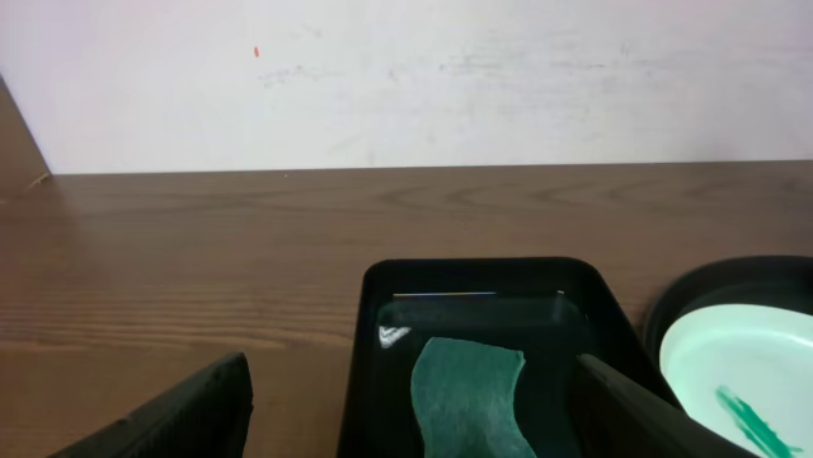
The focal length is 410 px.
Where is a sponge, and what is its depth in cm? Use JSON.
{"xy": [469, 395], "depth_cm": 24.5}
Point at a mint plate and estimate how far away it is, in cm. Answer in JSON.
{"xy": [745, 363], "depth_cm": 28.6}
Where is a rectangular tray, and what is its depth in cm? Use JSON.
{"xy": [470, 265], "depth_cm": 34.2}
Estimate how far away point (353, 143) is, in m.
0.60
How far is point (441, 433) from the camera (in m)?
0.23
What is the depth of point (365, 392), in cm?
27.7
